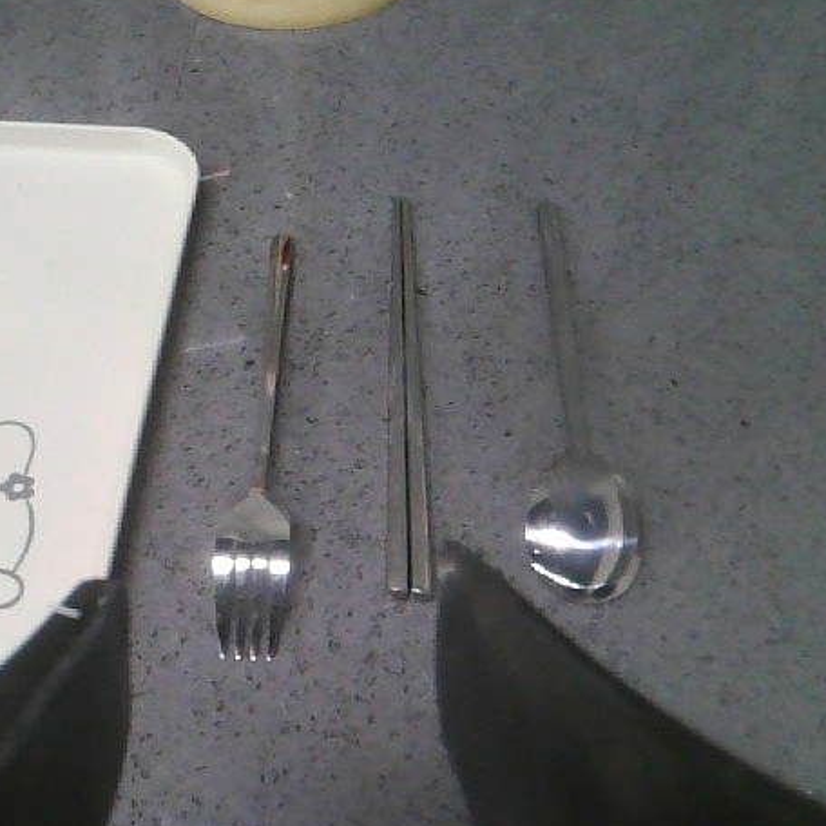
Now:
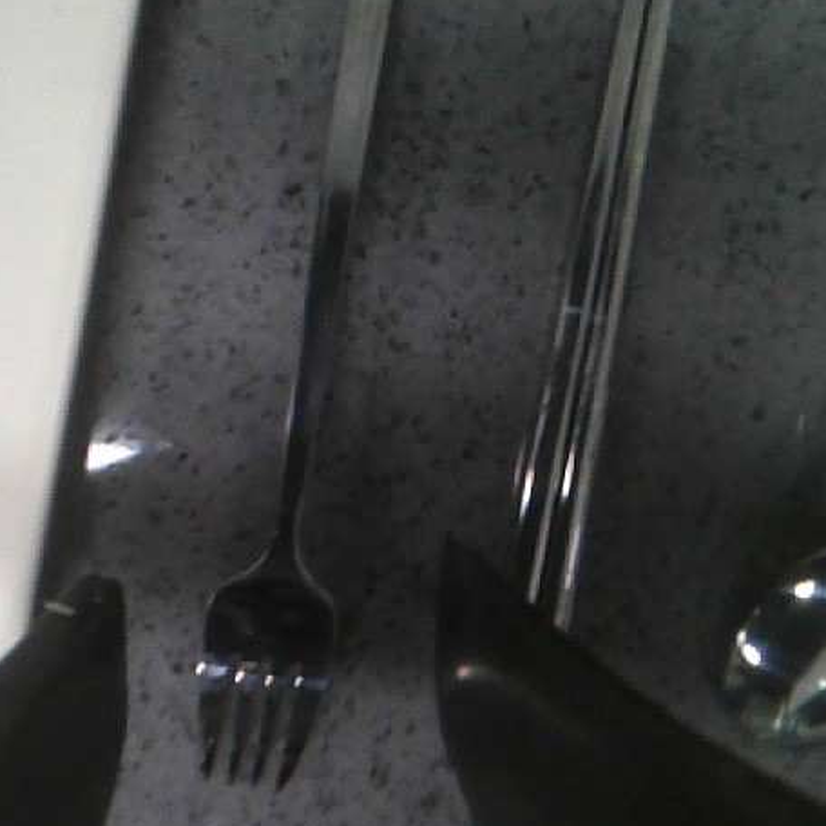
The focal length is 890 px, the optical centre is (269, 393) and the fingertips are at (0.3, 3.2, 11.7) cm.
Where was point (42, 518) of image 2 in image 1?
[122, 506]
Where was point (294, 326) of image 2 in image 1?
[255, 417]
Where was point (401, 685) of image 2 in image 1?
[340, 588]
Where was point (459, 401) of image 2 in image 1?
[348, 441]
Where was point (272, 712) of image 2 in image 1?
[260, 611]
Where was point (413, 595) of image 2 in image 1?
[339, 537]
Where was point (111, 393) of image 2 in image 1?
[160, 454]
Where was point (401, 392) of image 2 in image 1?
[316, 440]
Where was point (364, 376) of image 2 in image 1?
[295, 435]
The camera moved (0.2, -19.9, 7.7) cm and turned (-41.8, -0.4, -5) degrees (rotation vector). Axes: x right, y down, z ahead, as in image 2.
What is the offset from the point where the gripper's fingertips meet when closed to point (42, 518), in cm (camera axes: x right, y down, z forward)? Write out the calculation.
In image 1: (122, 506)
Lens distortion: small
With the camera's turn undone = (122, 506) rotated by (41.8, 0.4, 5) degrees = (121, -237)
Disparity in y = -237 - 518 = -755 px
Pixels from centre = -237 - 393 = -630 px
Depth = (focal length * move down - pixels from centre * move ahead) / disparity = (890 * (-19.9) - (-630) * 7.7) / (-755) = (-17711 - (-4851)) / (-755) = -12860 / (-755) = 17.0 cm
Right of the camera = (x - centre x) * depth / focal length = (42 - 269) * 17.0 / 890 = -4.3 cm
Down from the camera = (y - centre y) * depth / focal length = (518 - 393) * 17.0 / 890 = 2.4 cm
From the fingertips = (right, down, depth) - fingertips = (-4.3, 2.4, 17.0) - (0.3, 3.2, 11.7) = (-4.6, -0.8, 5.3) cm
Between the fingers? no
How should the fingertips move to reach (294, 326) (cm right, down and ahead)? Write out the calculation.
In image 1: (255, 417)
Lens distortion: small
With the camera's turn undone = (255, 417) rotated by (41.8, 0.4, 5) degrees = (291, -361)
Disparity in y = -361 - 326 = -687 px
Pixels from centre = -361 - 393 = -754 px
Depth = (focal length * move down - pixels from centre * move ahead) / disparity = (890 * (-19.9) - (-754) * 7.7) / (-687) = (-17711 - (-5805.8)) / (-687) = -11905.2 / (-687) = 17.3 cm
Right of the camera = (x - centre x) * depth / focal length = (294 - 269) * 17.3 / 890 = 0.5 cm
Down from the camera = (y - centre y) * depth / focal length = (326 - 393) * 17.3 / 890 = -1.3 cm
From the fingertips = (right, down, depth) - fingertips = (0.5, -1.3, 17.3) - (0.3, 3.2, 11.7) = (0.2, -4.5, 5.6) cm
Between the fingers? no
